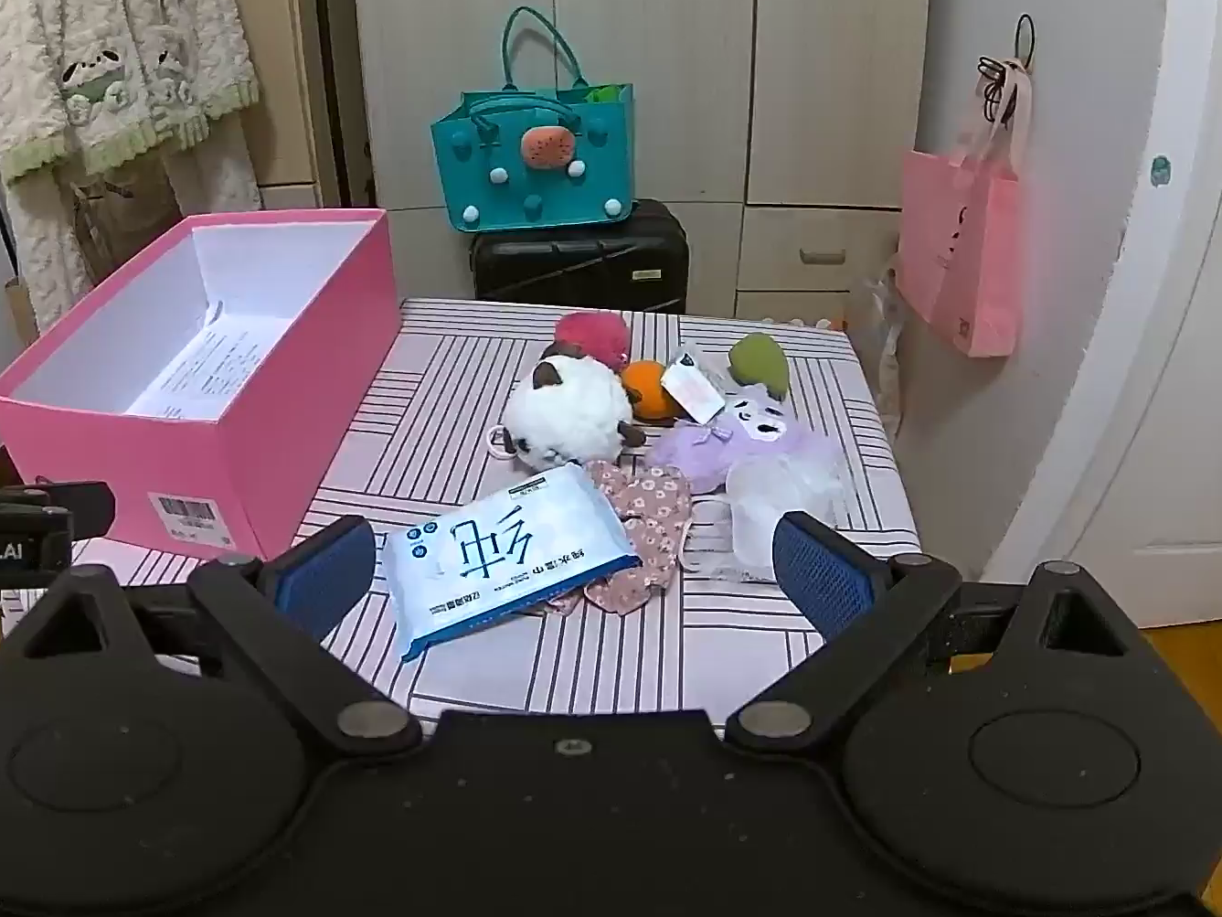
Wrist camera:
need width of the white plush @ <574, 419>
0.074m

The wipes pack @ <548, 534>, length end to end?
0.120m

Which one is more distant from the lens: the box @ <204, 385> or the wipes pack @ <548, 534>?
The box

